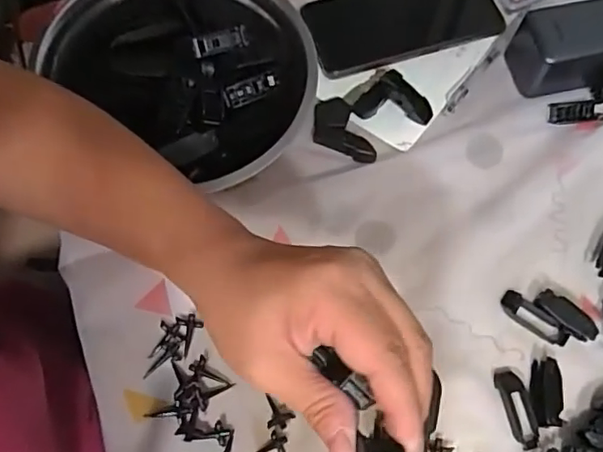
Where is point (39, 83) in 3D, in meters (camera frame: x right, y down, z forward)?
(-0.140, -0.074, 0.317)

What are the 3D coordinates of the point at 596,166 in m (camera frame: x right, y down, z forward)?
(0.242, -0.047, 0.465)

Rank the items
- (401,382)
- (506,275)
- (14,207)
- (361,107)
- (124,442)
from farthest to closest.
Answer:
(361,107) > (506,275) > (124,442) > (14,207) > (401,382)

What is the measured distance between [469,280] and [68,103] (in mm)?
297

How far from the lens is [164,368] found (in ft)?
1.302

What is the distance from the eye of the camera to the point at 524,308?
42.5cm

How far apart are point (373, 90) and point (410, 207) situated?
4.19 inches

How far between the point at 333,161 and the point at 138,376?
0.744ft

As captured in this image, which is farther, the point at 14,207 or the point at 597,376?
the point at 597,376

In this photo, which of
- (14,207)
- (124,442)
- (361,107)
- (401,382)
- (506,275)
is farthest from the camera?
(361,107)

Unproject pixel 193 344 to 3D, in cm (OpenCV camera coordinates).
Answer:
(-7.9, 8.8, 40.9)

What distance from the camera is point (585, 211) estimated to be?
451mm

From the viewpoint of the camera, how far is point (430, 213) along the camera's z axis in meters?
0.446

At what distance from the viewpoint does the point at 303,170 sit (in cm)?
46.6

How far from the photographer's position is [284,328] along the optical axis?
8.51 inches

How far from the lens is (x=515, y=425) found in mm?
384

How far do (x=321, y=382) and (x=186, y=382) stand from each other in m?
0.202

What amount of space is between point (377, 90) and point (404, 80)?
0.074 ft

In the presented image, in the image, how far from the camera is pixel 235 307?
23.4 cm

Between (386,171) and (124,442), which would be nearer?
(124,442)

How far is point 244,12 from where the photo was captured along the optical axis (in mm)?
486

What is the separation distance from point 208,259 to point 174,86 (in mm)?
215

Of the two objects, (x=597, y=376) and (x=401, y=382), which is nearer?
(x=401, y=382)
